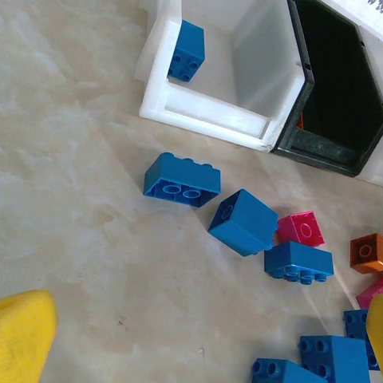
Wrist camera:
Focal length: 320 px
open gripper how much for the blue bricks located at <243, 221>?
0.052 m, roughly.
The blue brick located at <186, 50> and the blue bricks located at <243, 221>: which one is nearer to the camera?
That's the blue bricks.
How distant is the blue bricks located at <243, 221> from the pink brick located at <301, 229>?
I get 0.070 m.
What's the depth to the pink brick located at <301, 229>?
0.271 m.
